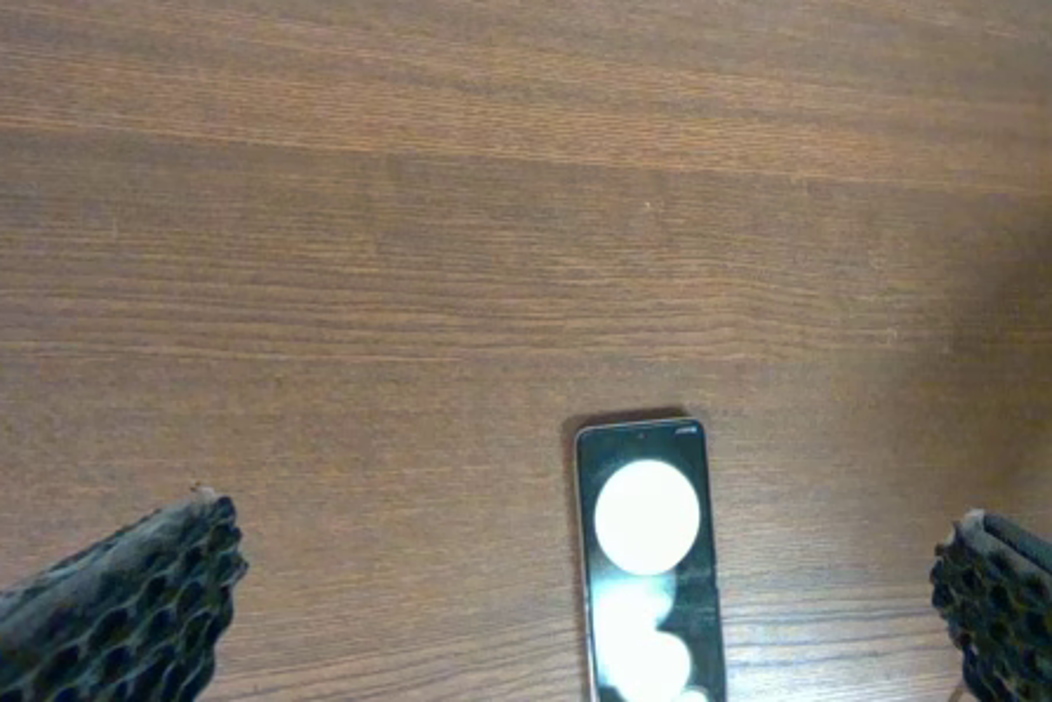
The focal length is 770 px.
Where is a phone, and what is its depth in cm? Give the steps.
Location: (643, 462)
Edge pixels: (584, 567), (713, 558)
Span in pixels = √((713 − 584)² + (567 − 558)²) = 129 px
Actual span ≈ 6.9 cm
Distance = focal length × actual span / span in pixels = 770 × 6.9 / 129 = 41.2 cm
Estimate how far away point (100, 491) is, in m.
0.328
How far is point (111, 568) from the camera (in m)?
0.075
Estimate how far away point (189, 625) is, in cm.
9.0
